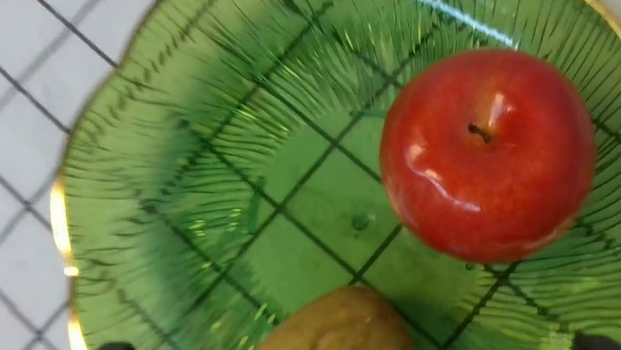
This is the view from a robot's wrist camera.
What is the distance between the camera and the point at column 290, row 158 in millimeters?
325 mm
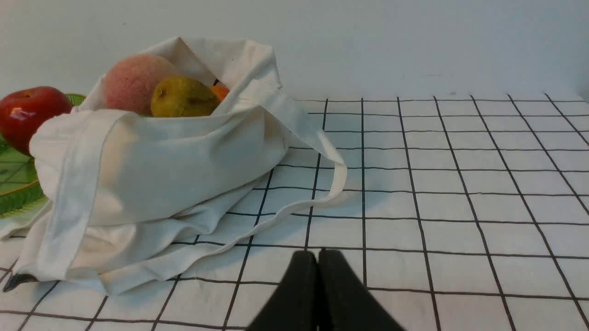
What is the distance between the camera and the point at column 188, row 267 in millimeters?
310 mm
